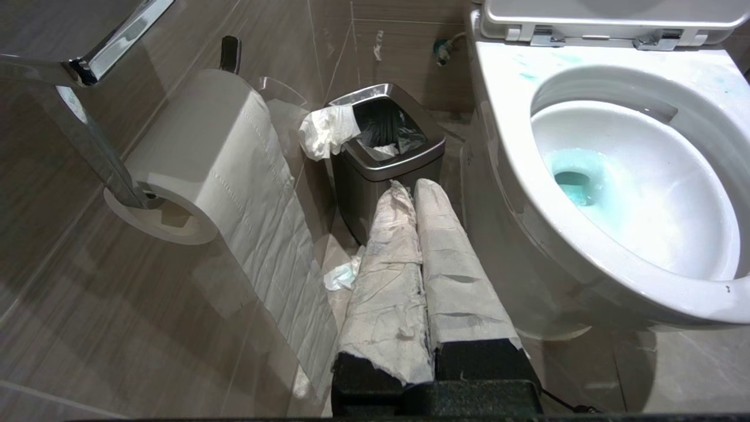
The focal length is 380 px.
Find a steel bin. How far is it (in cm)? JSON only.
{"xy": [387, 164], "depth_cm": 65.8}
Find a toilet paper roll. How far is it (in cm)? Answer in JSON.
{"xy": [193, 158], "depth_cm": 21.8}
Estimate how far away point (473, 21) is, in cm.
65.7
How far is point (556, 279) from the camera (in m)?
0.459
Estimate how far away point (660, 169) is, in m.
0.612
